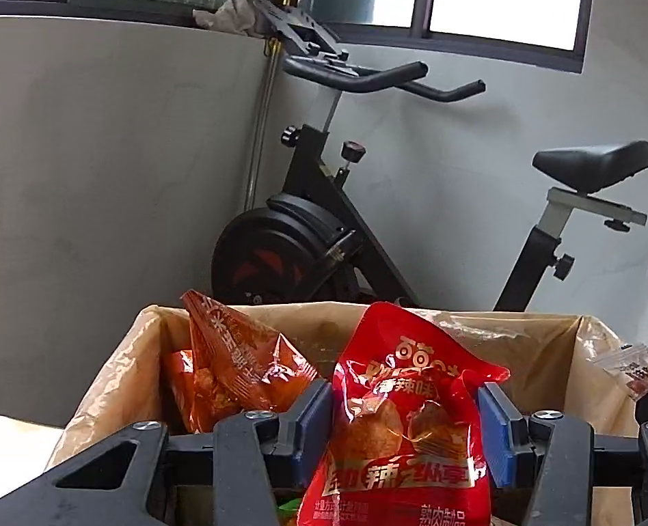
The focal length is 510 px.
### For point (9, 83) and point (638, 268), which is farther from the camera? Use a full sentence.
Depth comparison of point (9, 83) and point (638, 268): the farther is point (638, 268).

### Of point (555, 214) and point (291, 268), which one is farther from the camera? Use a full sentence.
Of point (291, 268) and point (555, 214), the one farther from the camera is point (291, 268).

### how far is it point (291, 268) to point (555, 214)
Use m. A rough figure will do. Use a full sentence.
The distance from point (291, 268) to point (555, 214) is 0.6 m.

### distance from point (638, 268) to point (435, 159), in m? A rough figure will do. Use a full sentence.
Point (435, 159) lies at a distance from point (638, 268) of about 0.6 m.

### Tell me how far into the scene point (385, 243) sits, measured from the camera. Use m. A rough figure will do. Use a full sentence.
Along the camera's viewing axis, point (385, 243) is 1.5 m out.

### Please estimate how far point (385, 243) lies from point (200, 19). Use m. A rough figure will do. Use a full sentence.
The vector from point (385, 243) to point (200, 19) has a length of 0.8 m.

### So how far away from us is point (200, 19) in this picture, in m? A rough figure will do. Use a full sentence.
Relative to the camera, point (200, 19) sits at a depth of 1.3 m.

### What distance separates point (435, 159) from the camera, in m? A rough figure will do. Use a full sentence.
Looking through the camera, point (435, 159) is about 1.3 m away.

